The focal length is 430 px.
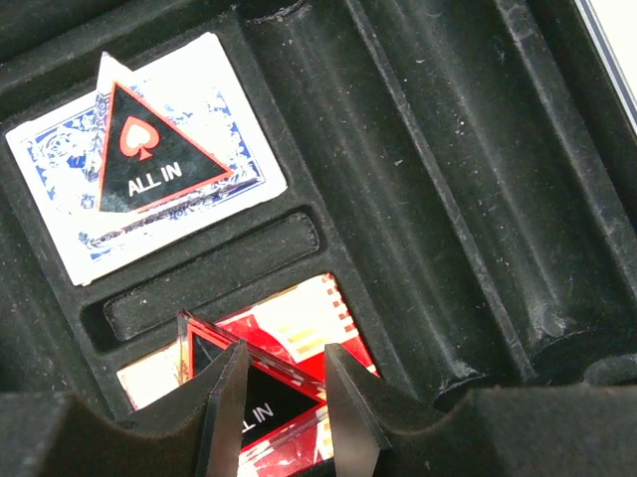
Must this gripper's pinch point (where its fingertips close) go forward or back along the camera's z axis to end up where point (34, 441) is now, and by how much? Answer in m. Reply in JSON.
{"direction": "back", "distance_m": 0.116}

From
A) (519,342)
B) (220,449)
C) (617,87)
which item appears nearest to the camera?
(220,449)

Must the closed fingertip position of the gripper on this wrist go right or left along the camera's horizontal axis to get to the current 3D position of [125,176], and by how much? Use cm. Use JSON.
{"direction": "left", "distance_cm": 5.9}

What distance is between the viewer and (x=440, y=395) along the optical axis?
184 millimetres

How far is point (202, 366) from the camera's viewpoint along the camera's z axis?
15.4 cm

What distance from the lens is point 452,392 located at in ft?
0.602

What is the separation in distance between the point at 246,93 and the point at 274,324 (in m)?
0.088

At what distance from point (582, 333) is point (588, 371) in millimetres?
27

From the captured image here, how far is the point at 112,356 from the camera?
16.1 cm

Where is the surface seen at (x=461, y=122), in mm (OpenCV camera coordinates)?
(60, -49, 186)

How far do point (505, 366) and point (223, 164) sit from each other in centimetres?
13.5

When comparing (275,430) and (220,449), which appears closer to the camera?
(220,449)

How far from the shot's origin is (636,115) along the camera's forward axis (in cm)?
14.7

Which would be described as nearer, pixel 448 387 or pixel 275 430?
pixel 275 430

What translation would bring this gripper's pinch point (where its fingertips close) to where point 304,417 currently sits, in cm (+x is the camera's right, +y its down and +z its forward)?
(0.6, 3.0, 1.6)

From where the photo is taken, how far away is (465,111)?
0.186 meters

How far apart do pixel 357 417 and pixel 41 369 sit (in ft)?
0.503

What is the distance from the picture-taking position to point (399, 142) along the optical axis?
17.5cm

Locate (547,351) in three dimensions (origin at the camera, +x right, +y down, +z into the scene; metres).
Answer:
(0.095, 0.047, 0.183)

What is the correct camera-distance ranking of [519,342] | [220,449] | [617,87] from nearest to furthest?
1. [220,449]
2. [617,87]
3. [519,342]

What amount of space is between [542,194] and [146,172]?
0.156 meters

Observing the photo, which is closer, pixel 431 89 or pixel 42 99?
pixel 42 99

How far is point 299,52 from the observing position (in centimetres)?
18.2

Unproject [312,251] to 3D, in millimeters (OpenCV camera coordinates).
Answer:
(-3, 5, 175)

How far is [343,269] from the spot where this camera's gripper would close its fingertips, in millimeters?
39

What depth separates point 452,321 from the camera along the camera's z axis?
18.5 centimetres

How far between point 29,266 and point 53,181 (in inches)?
1.66
